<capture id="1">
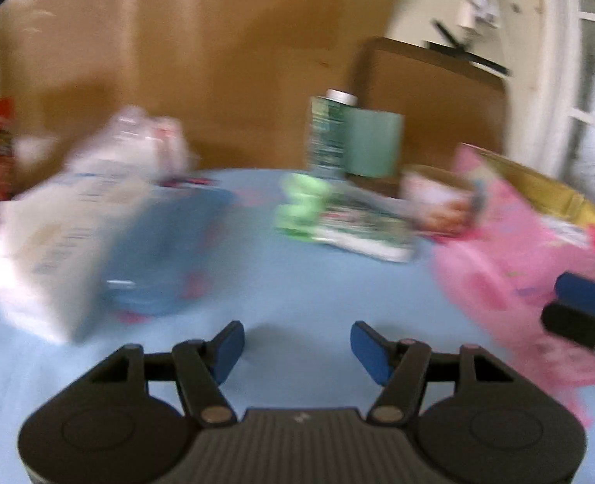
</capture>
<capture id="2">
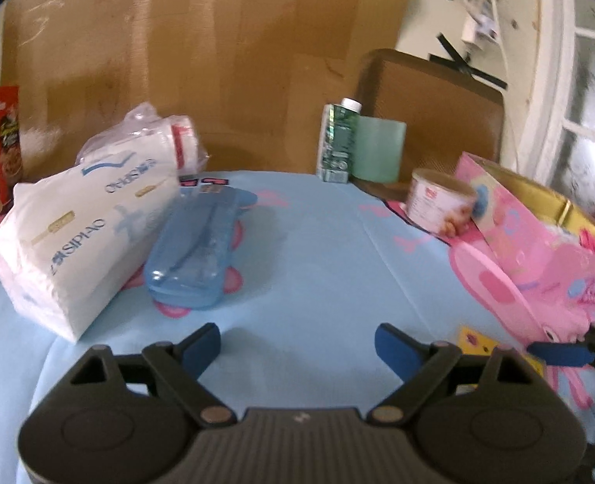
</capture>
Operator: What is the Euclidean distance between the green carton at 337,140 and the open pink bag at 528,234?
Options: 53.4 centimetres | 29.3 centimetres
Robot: 29.3 centimetres
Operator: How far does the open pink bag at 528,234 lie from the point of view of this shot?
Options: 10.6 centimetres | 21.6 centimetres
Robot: 21.6 centimetres
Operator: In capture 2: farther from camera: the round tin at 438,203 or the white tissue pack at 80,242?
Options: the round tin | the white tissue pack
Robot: the round tin
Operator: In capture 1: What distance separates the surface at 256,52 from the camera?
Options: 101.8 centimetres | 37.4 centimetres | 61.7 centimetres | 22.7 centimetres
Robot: 37.4 centimetres
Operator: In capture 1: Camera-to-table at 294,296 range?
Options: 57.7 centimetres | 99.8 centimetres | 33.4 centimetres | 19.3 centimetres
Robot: 19.3 centimetres
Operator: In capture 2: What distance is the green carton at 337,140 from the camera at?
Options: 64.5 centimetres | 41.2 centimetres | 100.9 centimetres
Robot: 41.2 centimetres
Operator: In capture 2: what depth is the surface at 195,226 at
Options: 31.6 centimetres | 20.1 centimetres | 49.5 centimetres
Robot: 20.1 centimetres
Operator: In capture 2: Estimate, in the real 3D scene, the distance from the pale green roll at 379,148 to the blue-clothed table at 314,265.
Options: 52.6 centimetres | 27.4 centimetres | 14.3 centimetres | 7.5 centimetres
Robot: 27.4 centimetres
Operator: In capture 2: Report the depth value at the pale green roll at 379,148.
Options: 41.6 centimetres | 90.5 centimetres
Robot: 41.6 centimetres
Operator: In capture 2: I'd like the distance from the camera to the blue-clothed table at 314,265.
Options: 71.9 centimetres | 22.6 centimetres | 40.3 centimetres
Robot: 22.6 centimetres
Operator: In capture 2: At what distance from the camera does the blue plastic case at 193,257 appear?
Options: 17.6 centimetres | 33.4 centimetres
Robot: 17.6 centimetres
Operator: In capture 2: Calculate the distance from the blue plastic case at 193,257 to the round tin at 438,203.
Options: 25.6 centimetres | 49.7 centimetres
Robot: 25.6 centimetres
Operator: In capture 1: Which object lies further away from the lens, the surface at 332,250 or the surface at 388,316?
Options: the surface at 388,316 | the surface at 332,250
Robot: the surface at 332,250
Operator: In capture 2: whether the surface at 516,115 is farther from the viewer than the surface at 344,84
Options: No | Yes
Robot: Yes
